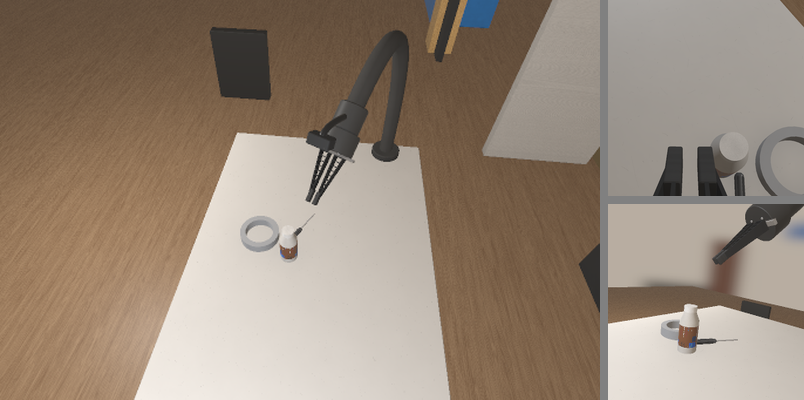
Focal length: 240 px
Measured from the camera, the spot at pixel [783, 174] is 347 mm away.
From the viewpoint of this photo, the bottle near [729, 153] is 245 mm away.
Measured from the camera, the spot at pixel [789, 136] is 345 mm away.
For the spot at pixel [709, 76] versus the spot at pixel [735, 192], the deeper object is the spot at pixel [709, 76].
